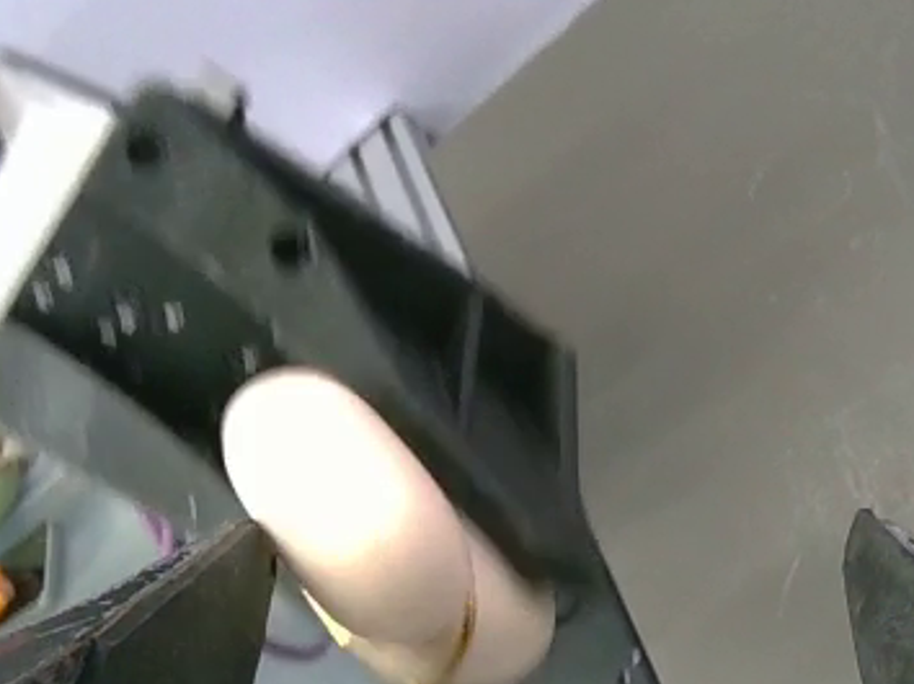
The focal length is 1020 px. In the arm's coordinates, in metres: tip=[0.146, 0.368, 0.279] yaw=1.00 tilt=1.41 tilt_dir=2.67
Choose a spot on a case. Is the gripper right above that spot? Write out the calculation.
Case: at (367, 522)
Where the gripper would land: (581, 552)
Gap right in the image ≈ -0.017 m
Gap up in the image ≈ -0.001 m
Image right, in the arm's axes = (cos(yaw), sin(yaw)) = (cos(1.00), sin(1.00)) = (0.540, 0.841)
Image up, in the arm's axes = (-sin(yaw), cos(yaw)) = (-0.841, 0.540)
Move = gap right × image right + gap up × image up = -0.017 × (0.540, 0.841) + (-0.001) × (-0.841, 0.540) = (-0.008, -0.015) m
Target = tip + move = (0.146, 0.368) + (-0.008, -0.015) = (0.138, 0.353) m
Distance to move = √((-0.008)² + (-0.015)²) = 0.017 m
Lined up (within 0.02 m)? 0.017 < 0.02, so yes
